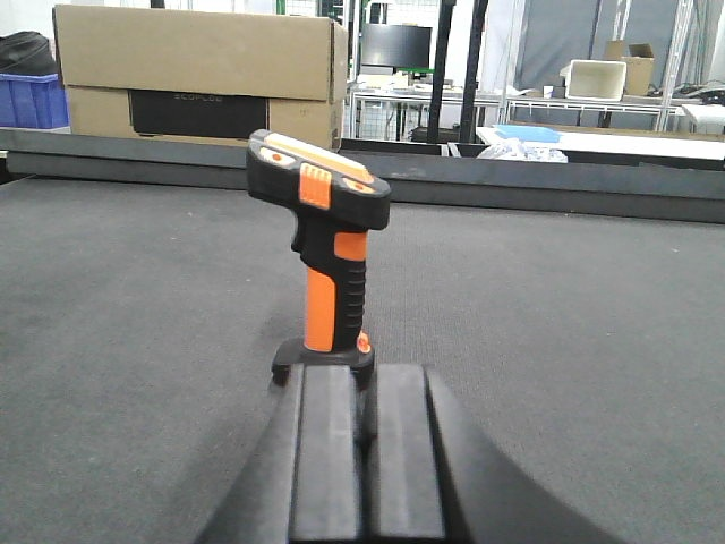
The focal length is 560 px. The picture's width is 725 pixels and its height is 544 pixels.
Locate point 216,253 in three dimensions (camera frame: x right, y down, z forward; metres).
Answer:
(-0.182, -0.001, 0.690)

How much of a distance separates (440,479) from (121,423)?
0.350 metres

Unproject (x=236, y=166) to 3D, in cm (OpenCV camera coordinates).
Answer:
(-22.6, -15.6, 98.5)

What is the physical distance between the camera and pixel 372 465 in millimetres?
80

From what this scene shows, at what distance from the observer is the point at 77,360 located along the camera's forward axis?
44.3cm

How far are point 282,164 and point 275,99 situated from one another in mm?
665

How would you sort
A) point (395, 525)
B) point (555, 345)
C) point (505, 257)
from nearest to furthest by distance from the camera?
point (395, 525), point (555, 345), point (505, 257)

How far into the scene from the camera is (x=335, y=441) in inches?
3.43

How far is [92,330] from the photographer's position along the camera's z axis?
491mm

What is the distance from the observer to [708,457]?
370 millimetres

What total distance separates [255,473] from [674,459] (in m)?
0.373

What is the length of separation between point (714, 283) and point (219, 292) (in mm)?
573

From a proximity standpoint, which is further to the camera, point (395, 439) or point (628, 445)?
point (628, 445)

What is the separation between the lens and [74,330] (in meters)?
0.490

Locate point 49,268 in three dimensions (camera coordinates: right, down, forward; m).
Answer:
(-0.351, 0.016, 0.623)

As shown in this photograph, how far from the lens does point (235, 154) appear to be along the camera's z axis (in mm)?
977

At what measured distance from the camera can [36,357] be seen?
17.51 inches

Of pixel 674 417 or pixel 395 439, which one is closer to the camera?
pixel 395 439

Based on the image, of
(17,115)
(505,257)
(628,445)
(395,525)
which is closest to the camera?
(395,525)

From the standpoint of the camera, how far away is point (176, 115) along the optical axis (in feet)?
3.274

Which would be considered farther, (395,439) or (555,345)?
(555,345)

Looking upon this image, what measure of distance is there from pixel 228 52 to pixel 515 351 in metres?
0.728

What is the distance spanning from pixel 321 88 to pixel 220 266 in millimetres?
453
